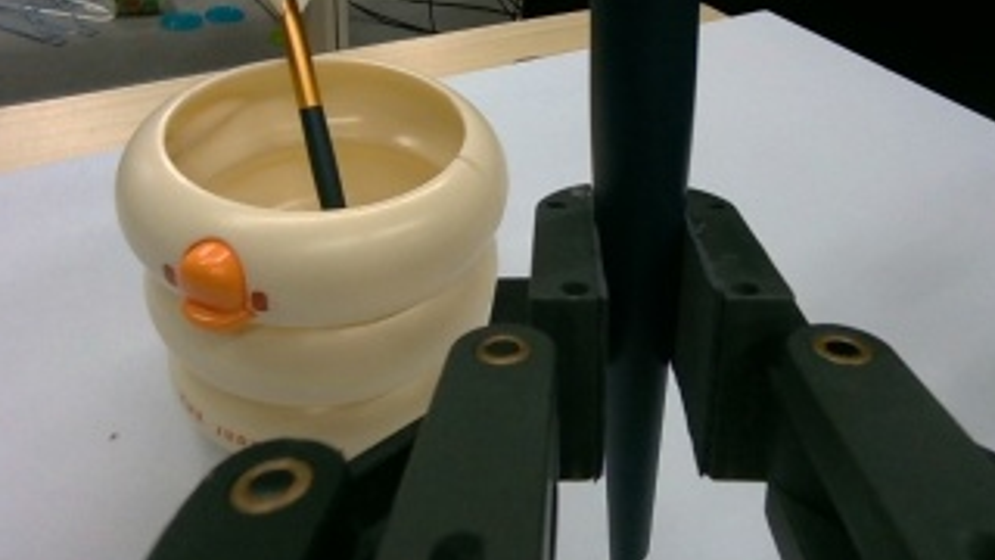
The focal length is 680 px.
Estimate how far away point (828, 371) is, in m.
0.065
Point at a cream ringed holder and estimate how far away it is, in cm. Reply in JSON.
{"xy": [309, 247], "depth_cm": 15.4}
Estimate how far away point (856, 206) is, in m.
0.379
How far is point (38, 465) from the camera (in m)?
0.198
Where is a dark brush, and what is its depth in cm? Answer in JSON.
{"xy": [648, 178], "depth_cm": 7.6}
